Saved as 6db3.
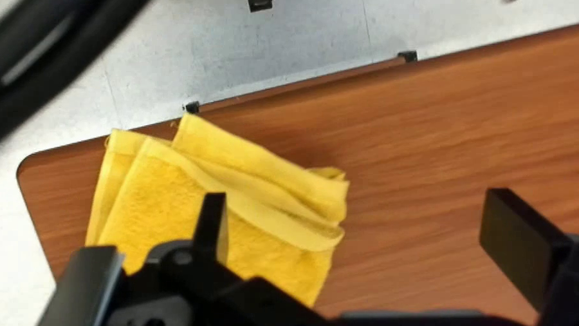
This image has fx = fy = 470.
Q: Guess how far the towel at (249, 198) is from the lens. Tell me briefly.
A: About 0.331 metres from the camera.
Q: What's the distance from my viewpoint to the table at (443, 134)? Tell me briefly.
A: Close to 0.360 metres.
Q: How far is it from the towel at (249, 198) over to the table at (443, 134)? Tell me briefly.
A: Roughly 0.155 metres.
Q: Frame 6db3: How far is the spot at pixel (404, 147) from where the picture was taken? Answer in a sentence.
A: It's roughly 0.361 metres from the lens.
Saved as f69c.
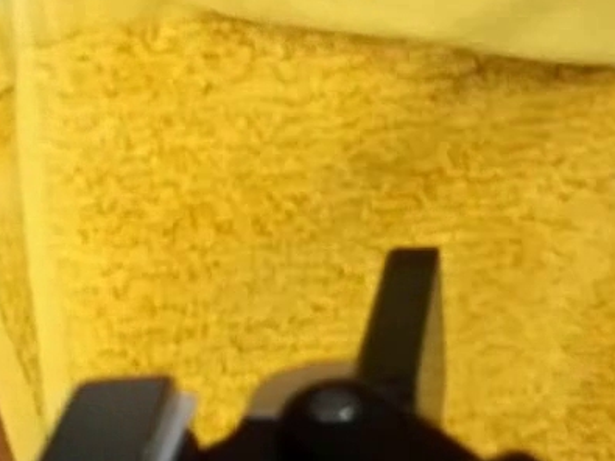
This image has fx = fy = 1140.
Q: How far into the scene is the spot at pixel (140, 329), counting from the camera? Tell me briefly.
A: Estimated at 0.205 metres.
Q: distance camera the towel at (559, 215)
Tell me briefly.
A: About 0.195 metres from the camera.
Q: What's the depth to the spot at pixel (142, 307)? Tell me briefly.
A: Maybe 0.205 metres.
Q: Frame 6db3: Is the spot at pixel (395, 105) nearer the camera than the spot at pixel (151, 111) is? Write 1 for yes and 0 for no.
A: 1
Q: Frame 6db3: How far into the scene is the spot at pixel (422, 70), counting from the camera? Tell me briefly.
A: 0.349 metres or so.
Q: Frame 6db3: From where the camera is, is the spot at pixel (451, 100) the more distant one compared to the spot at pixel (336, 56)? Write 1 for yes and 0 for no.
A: 0
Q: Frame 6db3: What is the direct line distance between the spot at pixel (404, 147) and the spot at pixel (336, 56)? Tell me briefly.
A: roughly 0.710 metres
